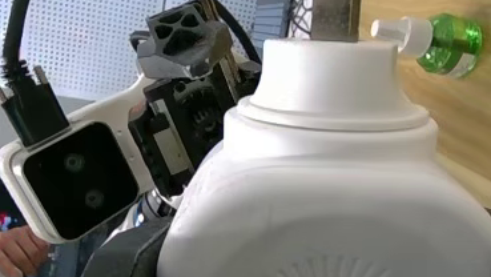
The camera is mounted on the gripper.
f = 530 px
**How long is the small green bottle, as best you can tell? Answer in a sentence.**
At its longest, the small green bottle measures roughly 79 mm.

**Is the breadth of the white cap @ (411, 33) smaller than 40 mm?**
Yes

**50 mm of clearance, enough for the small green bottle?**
Yes

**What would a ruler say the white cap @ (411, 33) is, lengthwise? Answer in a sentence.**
In real life, the white cap @ (411, 33) is about 42 mm long.

